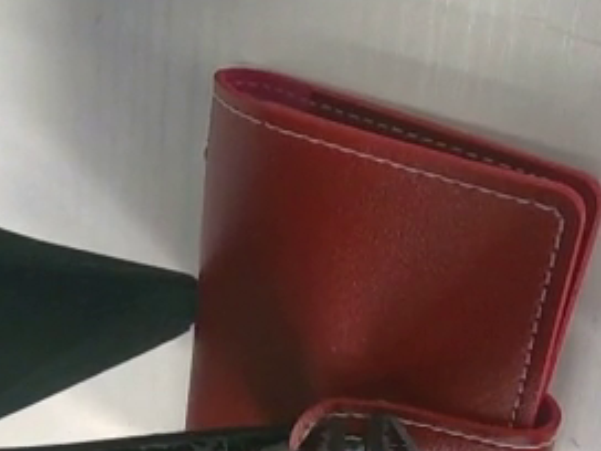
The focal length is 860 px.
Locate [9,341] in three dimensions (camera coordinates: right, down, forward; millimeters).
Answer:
(-54, 22, 166)

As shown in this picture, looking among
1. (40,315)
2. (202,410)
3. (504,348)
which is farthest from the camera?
(202,410)

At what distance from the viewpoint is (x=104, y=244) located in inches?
8.45

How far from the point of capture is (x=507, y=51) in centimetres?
14.9

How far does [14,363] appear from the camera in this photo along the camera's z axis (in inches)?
6.68

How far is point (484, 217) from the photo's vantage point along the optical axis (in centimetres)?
14.1

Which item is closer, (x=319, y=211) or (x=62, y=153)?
(x=319, y=211)

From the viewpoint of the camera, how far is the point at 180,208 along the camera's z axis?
0.655 ft

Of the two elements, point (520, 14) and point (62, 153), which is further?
point (62, 153)

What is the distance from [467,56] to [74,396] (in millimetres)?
146

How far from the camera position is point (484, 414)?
0.148m

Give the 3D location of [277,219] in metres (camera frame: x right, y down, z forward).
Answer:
(-0.004, -0.001, 0.161)

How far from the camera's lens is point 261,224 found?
6.46 inches

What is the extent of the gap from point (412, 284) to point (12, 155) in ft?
0.396

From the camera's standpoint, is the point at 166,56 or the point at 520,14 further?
the point at 166,56

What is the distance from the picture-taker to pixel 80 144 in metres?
0.211

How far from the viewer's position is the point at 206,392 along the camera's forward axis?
0.186 metres

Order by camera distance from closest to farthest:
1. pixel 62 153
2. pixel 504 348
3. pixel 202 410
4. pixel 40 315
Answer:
pixel 504 348
pixel 40 315
pixel 202 410
pixel 62 153

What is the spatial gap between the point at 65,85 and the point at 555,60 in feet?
0.378

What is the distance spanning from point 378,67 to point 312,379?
5.9cm

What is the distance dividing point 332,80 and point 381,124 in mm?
14

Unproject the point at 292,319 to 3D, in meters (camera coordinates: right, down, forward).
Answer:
(-0.001, 0.017, 0.164)
